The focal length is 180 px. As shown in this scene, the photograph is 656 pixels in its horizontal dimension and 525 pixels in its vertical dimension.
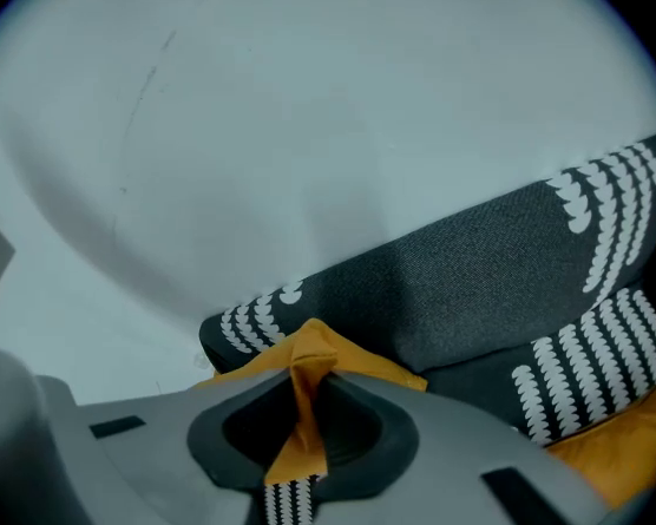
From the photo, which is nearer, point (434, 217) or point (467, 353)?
point (434, 217)

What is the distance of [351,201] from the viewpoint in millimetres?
171

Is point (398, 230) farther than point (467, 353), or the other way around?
point (467, 353)

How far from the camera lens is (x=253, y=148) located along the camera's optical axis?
130mm

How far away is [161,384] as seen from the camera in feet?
1.916

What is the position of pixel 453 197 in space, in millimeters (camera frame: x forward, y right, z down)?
(161, 128, -67)

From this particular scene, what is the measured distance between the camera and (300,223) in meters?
0.190

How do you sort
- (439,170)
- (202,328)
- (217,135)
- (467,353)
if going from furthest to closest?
(202,328), (467,353), (439,170), (217,135)

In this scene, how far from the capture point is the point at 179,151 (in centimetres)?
12.1

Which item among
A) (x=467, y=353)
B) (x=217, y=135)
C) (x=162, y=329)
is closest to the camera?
(x=217, y=135)

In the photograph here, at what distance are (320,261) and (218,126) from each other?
0.593ft

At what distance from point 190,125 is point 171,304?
0.437 metres

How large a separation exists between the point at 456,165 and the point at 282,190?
16.3 centimetres

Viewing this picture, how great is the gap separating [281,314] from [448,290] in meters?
0.226

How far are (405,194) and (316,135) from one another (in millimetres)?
96

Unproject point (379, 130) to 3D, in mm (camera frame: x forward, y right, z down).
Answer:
(123, 42, -103)

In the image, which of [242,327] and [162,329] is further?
[162,329]

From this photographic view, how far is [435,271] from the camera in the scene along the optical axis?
176mm

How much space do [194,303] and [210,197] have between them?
30.0 cm

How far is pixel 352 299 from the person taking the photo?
0.716 ft

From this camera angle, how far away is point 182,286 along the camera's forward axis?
284mm

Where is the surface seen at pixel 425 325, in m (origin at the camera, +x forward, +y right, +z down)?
(0.204, 0.123, 0.076)

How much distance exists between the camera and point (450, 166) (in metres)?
0.139
